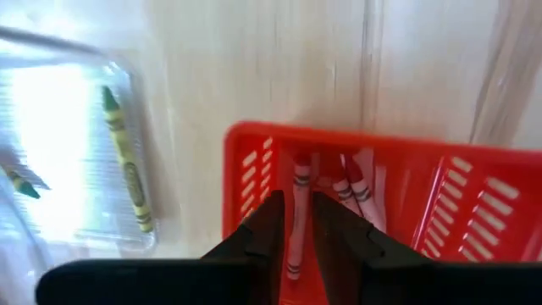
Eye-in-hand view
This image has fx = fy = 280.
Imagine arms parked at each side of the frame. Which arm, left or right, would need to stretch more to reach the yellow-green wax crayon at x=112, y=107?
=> Right
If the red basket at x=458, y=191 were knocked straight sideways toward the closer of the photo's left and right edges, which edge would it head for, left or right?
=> Right
